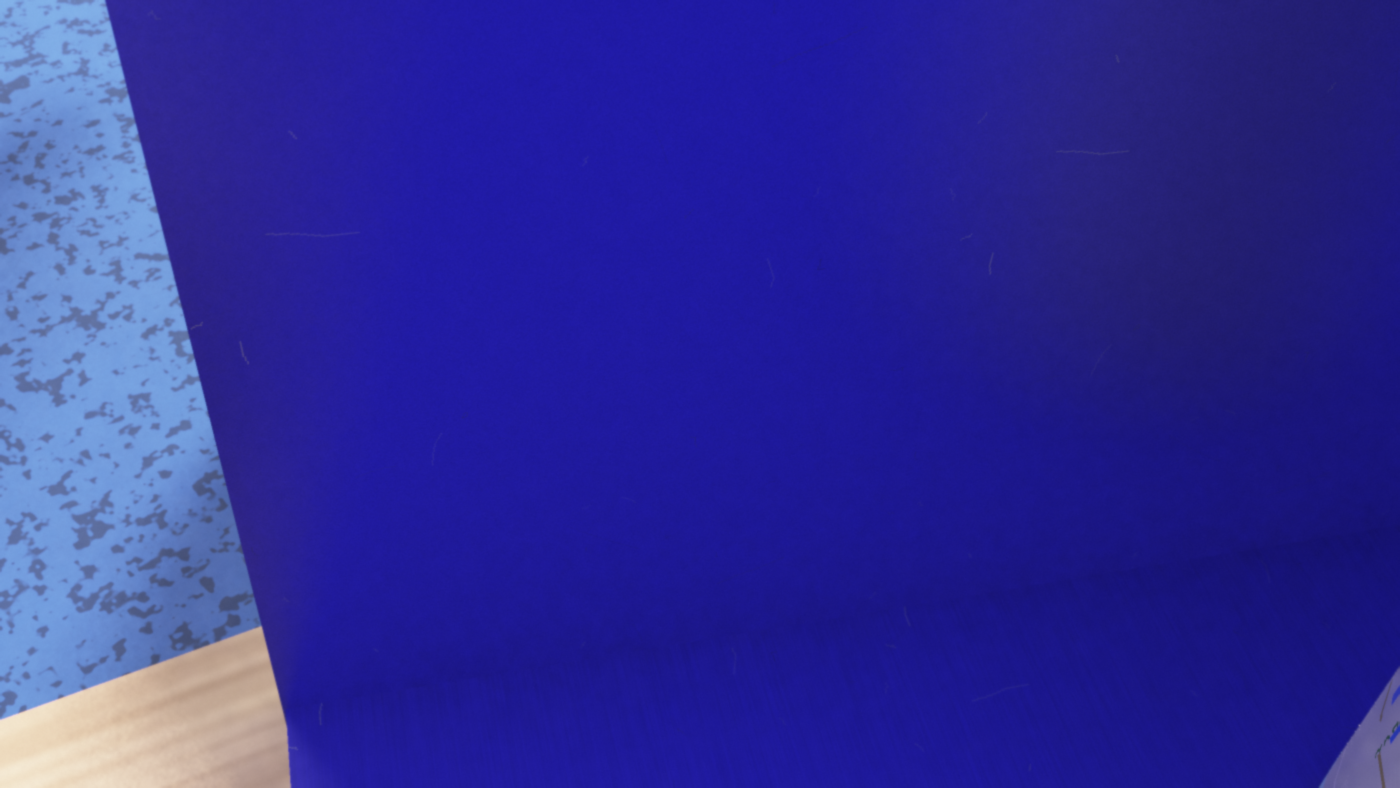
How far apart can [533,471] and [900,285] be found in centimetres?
5.6

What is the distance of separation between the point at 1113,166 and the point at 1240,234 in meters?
0.03

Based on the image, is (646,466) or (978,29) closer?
(978,29)

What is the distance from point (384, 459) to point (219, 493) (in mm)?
89

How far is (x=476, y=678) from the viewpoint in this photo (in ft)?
0.81

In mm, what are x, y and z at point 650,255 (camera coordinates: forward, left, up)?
(190, 6, 17)

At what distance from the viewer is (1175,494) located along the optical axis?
25.5 centimetres

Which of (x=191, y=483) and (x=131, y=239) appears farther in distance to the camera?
(x=131, y=239)

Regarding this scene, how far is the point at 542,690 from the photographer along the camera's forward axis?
24.5 centimetres

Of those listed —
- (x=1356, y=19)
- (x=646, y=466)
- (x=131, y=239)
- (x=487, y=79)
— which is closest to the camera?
(x=487, y=79)

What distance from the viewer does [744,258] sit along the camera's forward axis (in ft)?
0.64

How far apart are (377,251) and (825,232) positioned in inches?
2.18

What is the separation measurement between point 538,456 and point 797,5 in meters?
0.07

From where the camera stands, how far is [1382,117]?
20.3 cm

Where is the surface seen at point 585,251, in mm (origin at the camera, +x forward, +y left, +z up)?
(187, 14, 17)

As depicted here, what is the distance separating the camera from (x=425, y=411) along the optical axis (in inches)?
7.89

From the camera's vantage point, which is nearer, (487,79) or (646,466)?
(487,79)

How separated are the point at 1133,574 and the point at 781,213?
115mm

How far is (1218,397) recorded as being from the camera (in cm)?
23.9

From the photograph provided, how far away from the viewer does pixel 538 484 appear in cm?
21.6

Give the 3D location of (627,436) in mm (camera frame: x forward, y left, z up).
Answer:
(213, 10, -6)

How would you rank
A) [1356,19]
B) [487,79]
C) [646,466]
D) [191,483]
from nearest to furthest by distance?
[487,79] < [1356,19] < [646,466] < [191,483]

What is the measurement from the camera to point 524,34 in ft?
0.54
